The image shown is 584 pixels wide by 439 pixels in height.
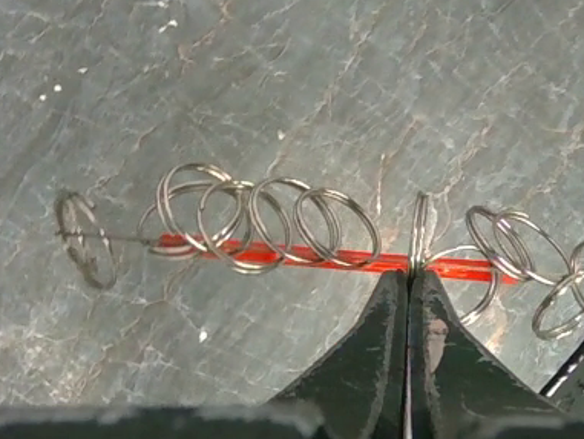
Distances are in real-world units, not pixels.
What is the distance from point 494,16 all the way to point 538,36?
32mm

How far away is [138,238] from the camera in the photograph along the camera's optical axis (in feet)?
1.080

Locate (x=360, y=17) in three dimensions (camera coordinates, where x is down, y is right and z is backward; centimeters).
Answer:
(-10.9, 3.8, -35.6)

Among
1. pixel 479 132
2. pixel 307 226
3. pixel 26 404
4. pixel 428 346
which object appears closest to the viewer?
pixel 428 346

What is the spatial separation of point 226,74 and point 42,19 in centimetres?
8.3

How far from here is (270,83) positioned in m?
0.344

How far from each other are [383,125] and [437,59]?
52mm

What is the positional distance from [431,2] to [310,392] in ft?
1.073

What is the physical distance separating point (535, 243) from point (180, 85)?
0.218 metres

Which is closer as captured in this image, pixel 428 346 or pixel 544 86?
pixel 428 346

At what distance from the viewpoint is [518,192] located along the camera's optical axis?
37.7 cm

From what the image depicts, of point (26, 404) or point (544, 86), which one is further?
point (544, 86)

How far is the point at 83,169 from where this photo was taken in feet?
1.063

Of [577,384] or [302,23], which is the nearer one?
[302,23]

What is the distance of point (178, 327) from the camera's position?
33.2 cm

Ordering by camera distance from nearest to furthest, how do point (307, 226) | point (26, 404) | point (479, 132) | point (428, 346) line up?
point (428, 346), point (26, 404), point (307, 226), point (479, 132)

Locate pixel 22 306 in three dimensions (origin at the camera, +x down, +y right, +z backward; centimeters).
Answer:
(3.8, -11.5, -31.8)

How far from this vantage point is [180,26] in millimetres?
335

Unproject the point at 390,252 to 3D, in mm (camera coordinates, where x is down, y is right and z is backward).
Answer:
(18, 54, -359)

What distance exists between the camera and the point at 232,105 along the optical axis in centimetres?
34.0

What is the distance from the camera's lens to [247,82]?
1.121ft

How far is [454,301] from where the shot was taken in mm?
367
